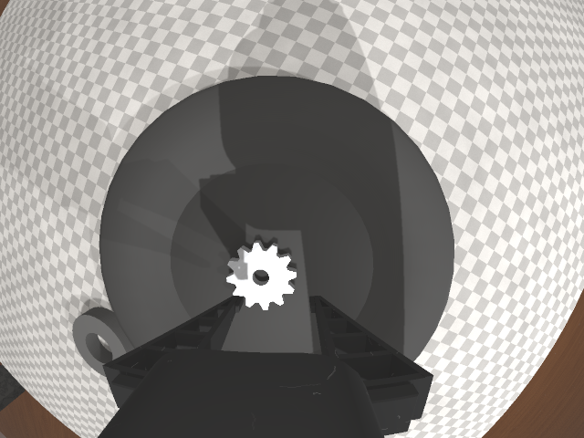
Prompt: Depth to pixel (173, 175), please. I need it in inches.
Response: 6.8 in

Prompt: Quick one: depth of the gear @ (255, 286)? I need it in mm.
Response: 176 mm

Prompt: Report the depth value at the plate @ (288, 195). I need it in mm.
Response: 177 mm

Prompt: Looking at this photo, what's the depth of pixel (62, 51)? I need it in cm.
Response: 17.1 cm

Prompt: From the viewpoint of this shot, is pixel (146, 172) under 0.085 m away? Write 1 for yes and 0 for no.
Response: 0

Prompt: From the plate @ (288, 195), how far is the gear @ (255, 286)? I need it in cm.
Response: 6.2 cm

